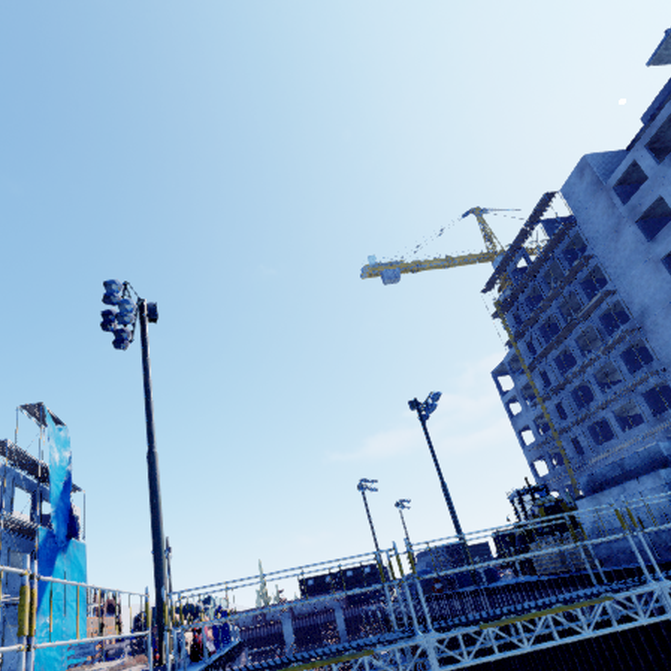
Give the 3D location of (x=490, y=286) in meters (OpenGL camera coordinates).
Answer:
(19.18, 5.76, -63.31)

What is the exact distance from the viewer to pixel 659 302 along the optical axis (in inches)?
1624

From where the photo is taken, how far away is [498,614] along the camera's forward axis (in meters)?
7.50

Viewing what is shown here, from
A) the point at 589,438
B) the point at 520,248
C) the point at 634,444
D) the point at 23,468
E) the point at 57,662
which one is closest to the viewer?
the point at 57,662

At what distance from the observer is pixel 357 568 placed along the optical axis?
7188 centimetres

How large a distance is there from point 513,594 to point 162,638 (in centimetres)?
1557

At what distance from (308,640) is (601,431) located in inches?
1789

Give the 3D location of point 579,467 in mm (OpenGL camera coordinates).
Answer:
(24109, -13498, -49384)

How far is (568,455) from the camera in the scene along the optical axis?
1994 inches

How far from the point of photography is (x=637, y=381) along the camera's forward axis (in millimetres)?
41766

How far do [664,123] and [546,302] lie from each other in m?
18.1

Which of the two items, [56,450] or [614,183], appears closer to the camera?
[56,450]

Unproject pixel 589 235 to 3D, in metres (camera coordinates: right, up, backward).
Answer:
(23.13, 8.86, -47.79)

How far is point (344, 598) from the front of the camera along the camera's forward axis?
6716 centimetres

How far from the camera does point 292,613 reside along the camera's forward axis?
214 feet

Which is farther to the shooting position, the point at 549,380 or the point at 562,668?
the point at 549,380

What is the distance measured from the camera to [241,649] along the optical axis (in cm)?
1747

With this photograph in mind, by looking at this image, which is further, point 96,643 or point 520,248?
point 520,248

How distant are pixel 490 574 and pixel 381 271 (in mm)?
56641

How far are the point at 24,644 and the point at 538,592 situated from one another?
20.3m

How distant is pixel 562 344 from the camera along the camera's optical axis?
52718 mm

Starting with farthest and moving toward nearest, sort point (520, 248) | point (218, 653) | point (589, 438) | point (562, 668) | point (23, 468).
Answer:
point (520, 248) > point (589, 438) > point (23, 468) > point (562, 668) > point (218, 653)

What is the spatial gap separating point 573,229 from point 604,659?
4222cm
